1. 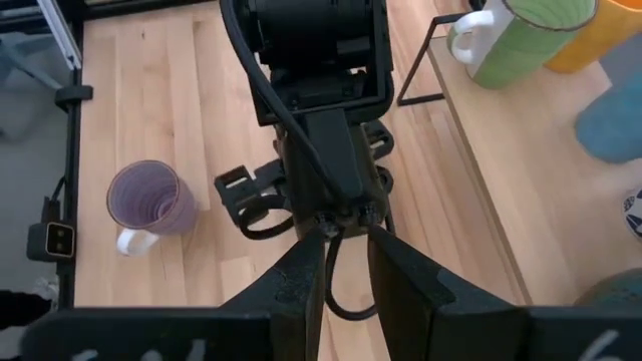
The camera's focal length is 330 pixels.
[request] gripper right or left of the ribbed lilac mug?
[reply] right
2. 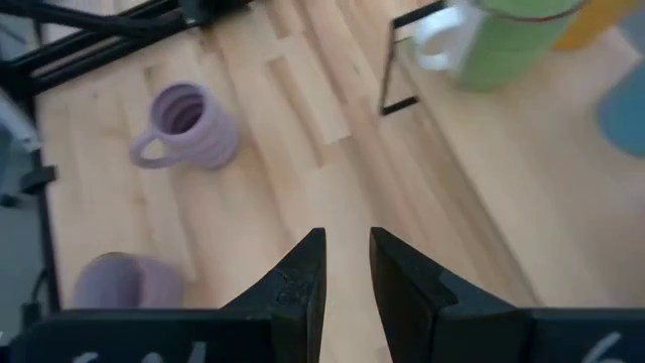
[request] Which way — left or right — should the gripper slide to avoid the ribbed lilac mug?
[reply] right
